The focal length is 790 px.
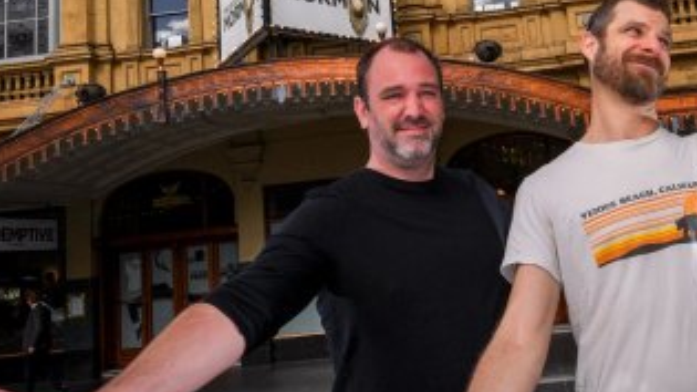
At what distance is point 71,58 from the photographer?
1670cm

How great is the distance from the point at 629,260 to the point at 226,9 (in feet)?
46.0

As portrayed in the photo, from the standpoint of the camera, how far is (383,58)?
2514 millimetres

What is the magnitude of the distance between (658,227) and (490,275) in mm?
546

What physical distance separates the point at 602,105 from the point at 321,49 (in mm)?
13553

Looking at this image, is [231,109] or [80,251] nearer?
[231,109]

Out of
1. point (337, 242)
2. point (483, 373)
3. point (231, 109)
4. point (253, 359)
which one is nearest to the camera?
point (483, 373)

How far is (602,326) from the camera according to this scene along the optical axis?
209 cm

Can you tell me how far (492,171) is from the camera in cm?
1579

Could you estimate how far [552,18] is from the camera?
592 inches

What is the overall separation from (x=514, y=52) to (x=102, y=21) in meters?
8.55

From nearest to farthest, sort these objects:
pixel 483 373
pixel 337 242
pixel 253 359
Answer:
pixel 483 373
pixel 337 242
pixel 253 359

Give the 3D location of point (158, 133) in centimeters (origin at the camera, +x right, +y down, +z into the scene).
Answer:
(-334, -114, 1482)

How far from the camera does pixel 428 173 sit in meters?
2.51

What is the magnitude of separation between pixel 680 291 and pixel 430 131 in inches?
34.0

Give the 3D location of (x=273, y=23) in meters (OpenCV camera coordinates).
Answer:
(-1.27, -2.97, 13.73)

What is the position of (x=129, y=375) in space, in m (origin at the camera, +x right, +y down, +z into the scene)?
(-0.46, 0.38, 1.84)

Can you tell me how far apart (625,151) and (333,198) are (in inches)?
34.9

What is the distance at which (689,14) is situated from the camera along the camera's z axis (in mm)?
14542

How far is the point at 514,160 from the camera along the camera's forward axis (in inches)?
619

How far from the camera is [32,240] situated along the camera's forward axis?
15.6 metres
